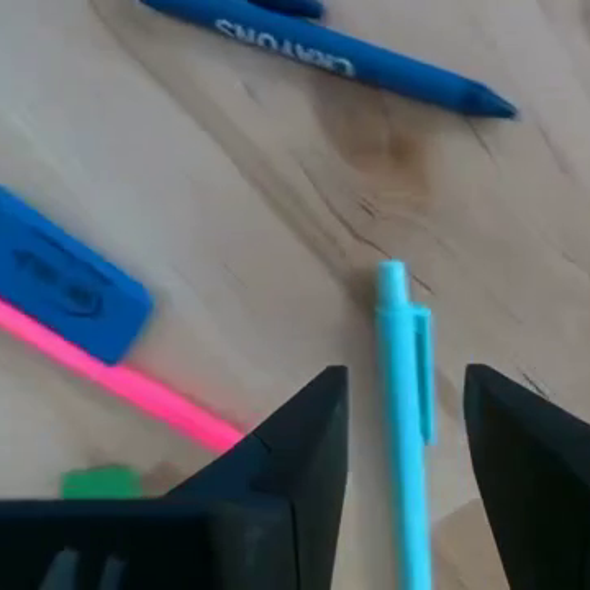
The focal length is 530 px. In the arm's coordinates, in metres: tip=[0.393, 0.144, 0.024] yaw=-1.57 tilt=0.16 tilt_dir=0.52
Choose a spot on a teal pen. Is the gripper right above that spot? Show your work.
Teal pen: pixel (405, 318)
Going straight down, the gripper lands at: (413, 349)
Error right in the picture: about -0.002 m
Error up in the picture: about 0.008 m
Picture right, in the arm's axes = (cos(yaw), sin(yaw)) = (cos(-1.57), sin(-1.57)) = (0.001, -1.000)
Picture up, in the arm's axes = (-sin(yaw), cos(yaw)) = (1.000, 0.001)
Move = error right * picture right + error up * picture up = -0.002 * (0.001, -1.000) + 0.008 * (1.000, 0.001) = (0.008, 0.002) m
New position = tip + move = (0.393, 0.144) + (0.008, 0.002) = (0.401, 0.146) m
Distance to move = sqrt(0.008^2 + 0.002^2) = 0.008 m
Lined up (within 0.02 m)? 0.008 < 0.02, so yes
